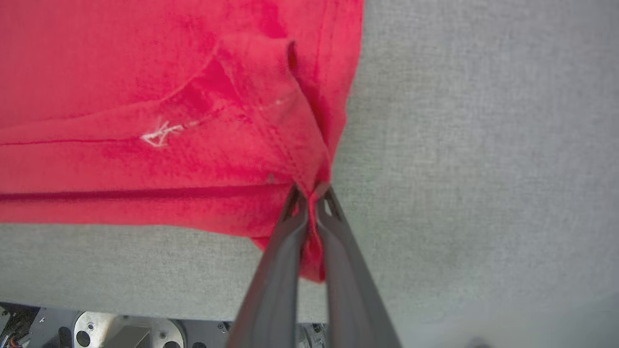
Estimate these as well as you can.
Estimate the real-world distance between the garment near (x=145, y=97) and the spot at (x=439, y=163). In cm, please. Answer: It comes to 16.0 cm.
Please determine how far apart the spot at (x=102, y=25) and the spot at (x=431, y=280) are. In cm, please. Answer: It's about 23.0 cm.
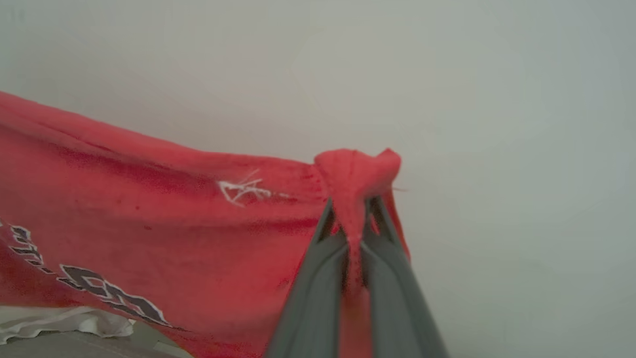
Estimate the real-world distance between the spot at (x=162, y=79) and the spot at (x=416, y=142). In cm, please. Answer: It comes to 24.2 cm.
Please determine how far apart the spot at (x=363, y=0) and the spot at (x=306, y=58) are. In cm, please. Answer: It's about 6.2 cm.
